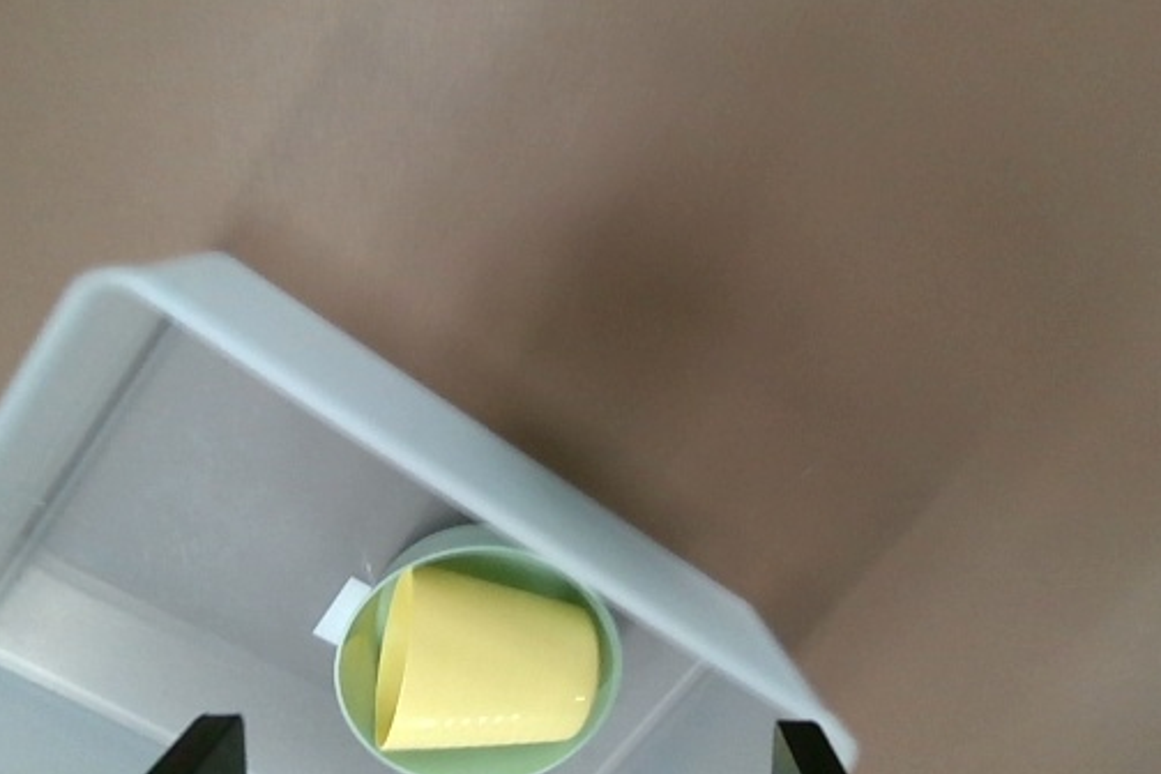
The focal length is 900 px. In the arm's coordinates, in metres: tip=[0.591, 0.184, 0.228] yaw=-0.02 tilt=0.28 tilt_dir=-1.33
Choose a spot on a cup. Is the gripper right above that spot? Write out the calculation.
Cup: at (477, 662)
Spot straight below the gripper: (502, 356)
Gap right in the image ≈ -0.015 m
Gap up in the image ≈ -0.098 m
Image right, in the arm's axes = (cos(yaw), sin(yaw)) = (cos(-0.02), sin(-0.02)) = (1.000, -0.020)
Image up, in the arm's axes = (-sin(yaw), cos(yaw)) = (0.020, 1.000)
Move = gap right · image right + gap up · image up = -0.015 · (1.000, -0.020) + (-0.098) · (0.020, 1.000) = (-0.017, -0.098) m
Target = tip + move = (0.591, 0.184) + (-0.017, -0.098) = (0.574, 0.086) m
Length of the move = √((-0.017)² + (-0.098)²) = 0.099 m
Lined up (within 0.02 m)? 0.099 ≥ 0.02, so no
